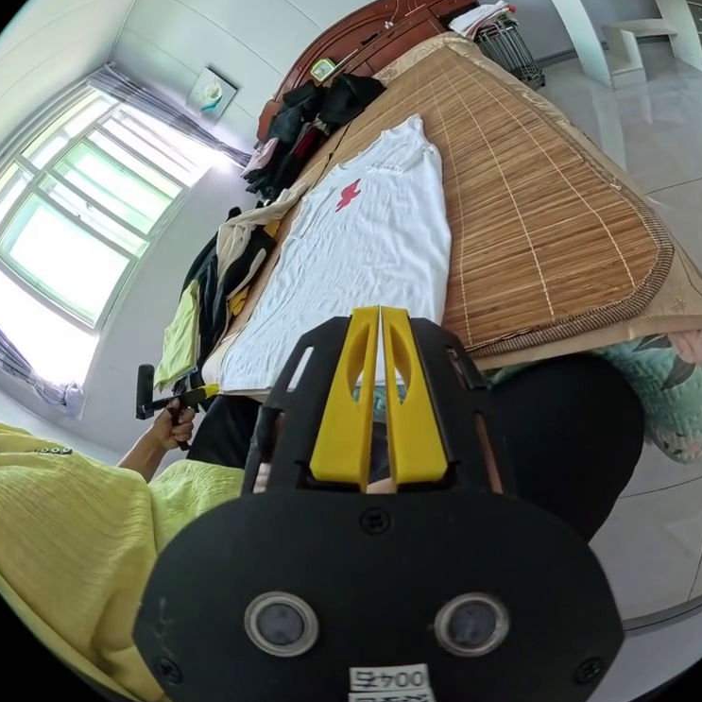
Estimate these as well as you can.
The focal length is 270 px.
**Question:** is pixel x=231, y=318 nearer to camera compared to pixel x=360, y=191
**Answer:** no

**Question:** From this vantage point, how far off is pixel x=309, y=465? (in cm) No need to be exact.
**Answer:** 7 centimetres

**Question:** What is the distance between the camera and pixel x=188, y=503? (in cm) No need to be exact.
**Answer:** 24 centimetres

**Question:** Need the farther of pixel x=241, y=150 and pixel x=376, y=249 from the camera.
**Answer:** pixel x=241, y=150

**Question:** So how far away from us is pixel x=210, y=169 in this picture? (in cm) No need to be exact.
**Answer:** 196 centimetres

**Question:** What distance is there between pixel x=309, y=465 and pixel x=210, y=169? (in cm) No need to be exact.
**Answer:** 290 centimetres

